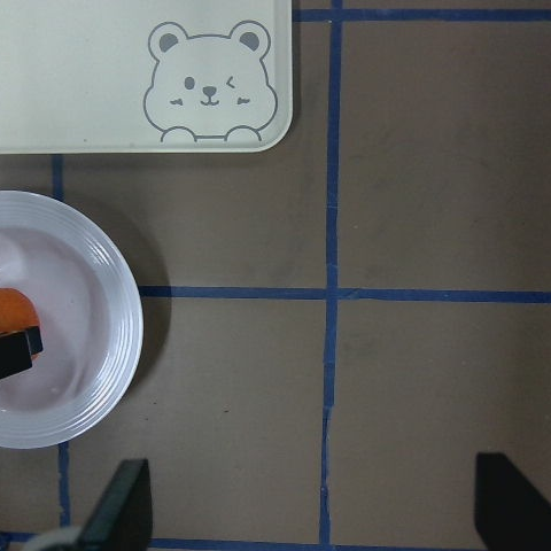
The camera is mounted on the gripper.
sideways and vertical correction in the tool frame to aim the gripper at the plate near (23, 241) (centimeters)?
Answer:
22.8 cm to the left, 5.9 cm up
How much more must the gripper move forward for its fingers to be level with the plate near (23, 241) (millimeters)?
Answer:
about 310 mm
